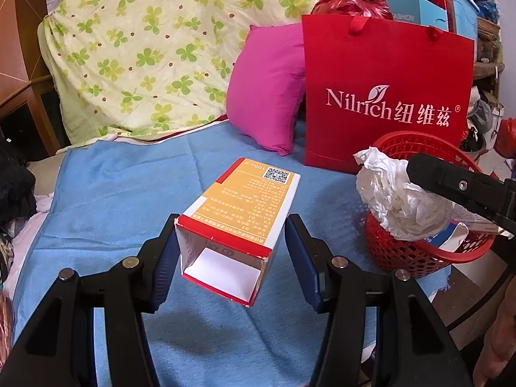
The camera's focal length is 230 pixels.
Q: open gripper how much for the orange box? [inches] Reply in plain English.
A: It measures about 2 inches.
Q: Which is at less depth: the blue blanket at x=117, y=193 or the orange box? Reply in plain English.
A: The orange box is closer to the camera.
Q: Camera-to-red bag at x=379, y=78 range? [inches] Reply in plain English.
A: Approximately 11 inches.
